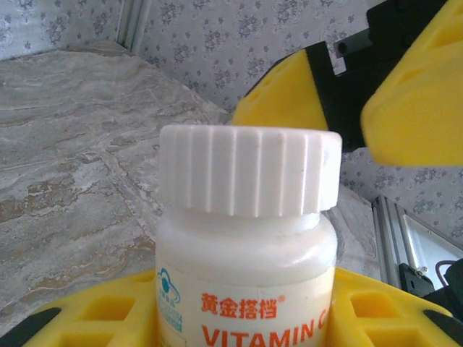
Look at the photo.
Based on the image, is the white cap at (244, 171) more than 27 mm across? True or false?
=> False.
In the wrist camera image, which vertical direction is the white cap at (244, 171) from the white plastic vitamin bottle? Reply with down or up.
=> Up.
